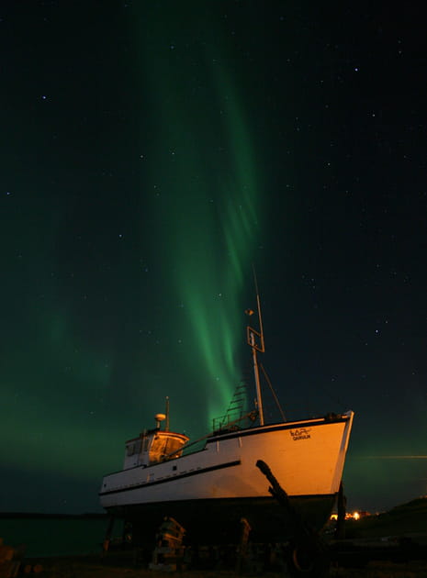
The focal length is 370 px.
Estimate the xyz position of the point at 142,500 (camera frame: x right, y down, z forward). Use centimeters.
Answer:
(-430, 1287, 2234)

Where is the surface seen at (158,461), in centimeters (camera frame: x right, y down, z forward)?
(-356, 1118, 2373)

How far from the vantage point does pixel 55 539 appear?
214 feet

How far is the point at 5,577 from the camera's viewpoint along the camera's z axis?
1260 cm

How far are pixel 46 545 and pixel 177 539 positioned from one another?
4374cm

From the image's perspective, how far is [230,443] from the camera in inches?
666

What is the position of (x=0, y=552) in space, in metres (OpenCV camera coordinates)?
(-7.41, 9.18, 12.78)

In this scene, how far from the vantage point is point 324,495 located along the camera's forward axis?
48.4 ft

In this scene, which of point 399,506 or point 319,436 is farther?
point 399,506

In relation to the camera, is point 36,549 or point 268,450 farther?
point 36,549

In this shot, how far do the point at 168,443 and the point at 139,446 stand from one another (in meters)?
2.30

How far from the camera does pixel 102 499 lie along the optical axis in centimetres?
2830

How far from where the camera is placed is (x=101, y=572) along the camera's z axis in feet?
46.3

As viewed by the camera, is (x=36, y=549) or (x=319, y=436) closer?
(x=319, y=436)

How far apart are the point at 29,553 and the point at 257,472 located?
31.4 metres

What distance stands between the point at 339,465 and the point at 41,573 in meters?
12.1

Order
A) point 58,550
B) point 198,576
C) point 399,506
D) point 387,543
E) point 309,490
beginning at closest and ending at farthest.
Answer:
point 387,543
point 198,576
point 309,490
point 58,550
point 399,506

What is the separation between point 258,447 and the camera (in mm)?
15914

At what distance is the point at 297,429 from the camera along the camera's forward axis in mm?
15570

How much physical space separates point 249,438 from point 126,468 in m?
14.3

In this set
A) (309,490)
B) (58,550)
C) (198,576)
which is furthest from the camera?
(58,550)

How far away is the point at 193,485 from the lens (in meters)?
17.9

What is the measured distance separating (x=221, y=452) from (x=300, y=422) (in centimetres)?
410
